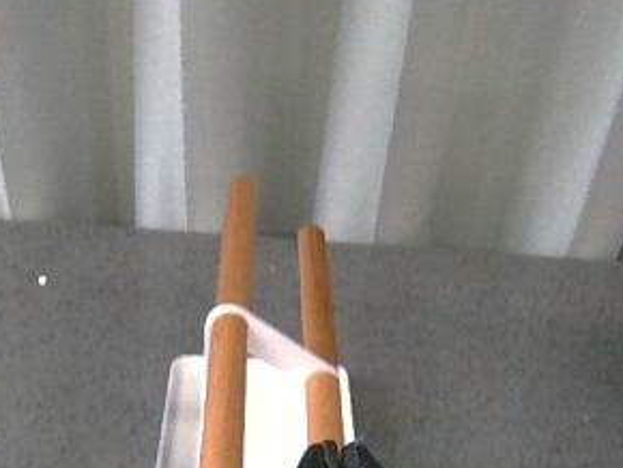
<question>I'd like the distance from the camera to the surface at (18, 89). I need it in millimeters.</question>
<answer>Around 614 millimeters.</answer>
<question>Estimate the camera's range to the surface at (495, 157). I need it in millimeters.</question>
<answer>687 millimeters or so.</answer>
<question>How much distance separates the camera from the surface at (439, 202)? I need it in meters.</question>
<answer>About 0.699 meters from the camera.</answer>
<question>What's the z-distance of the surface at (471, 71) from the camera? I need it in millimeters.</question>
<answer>The camera is 638 millimeters from the surface at (471, 71).</answer>
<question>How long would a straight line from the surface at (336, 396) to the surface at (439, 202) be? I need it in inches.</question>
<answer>Just about 14.8 inches.</answer>
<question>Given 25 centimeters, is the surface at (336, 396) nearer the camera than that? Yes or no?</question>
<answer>no</answer>
